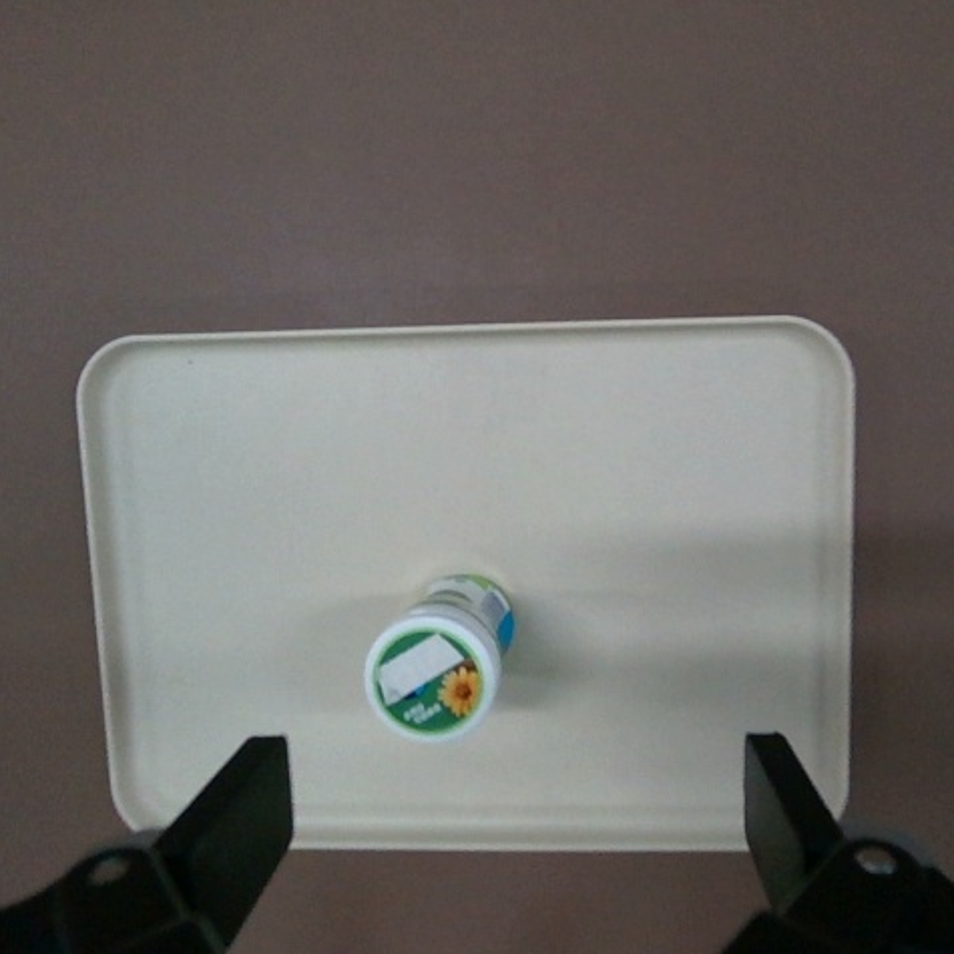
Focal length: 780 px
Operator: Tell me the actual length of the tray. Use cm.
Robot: 37.7 centimetres.
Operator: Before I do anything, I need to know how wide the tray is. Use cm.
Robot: 26.7 centimetres.
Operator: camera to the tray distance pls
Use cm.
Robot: 37.7 centimetres.
